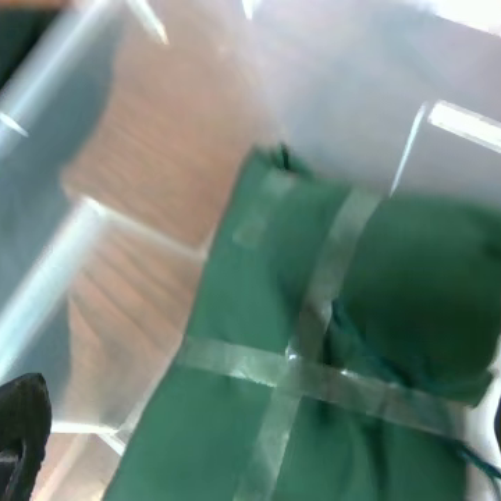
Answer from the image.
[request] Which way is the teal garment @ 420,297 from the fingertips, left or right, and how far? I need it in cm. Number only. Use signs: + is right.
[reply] +5.2
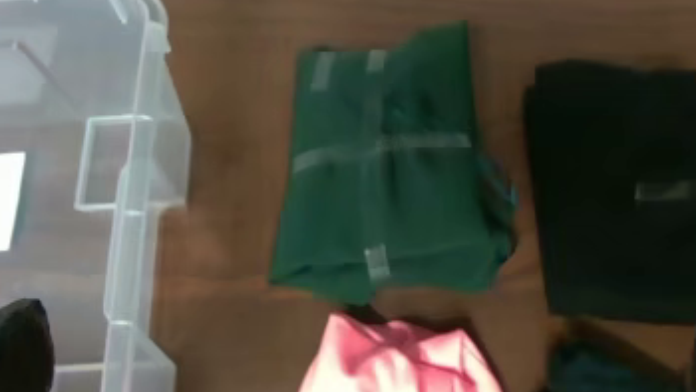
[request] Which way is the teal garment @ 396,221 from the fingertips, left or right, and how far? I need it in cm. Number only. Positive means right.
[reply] +1.4
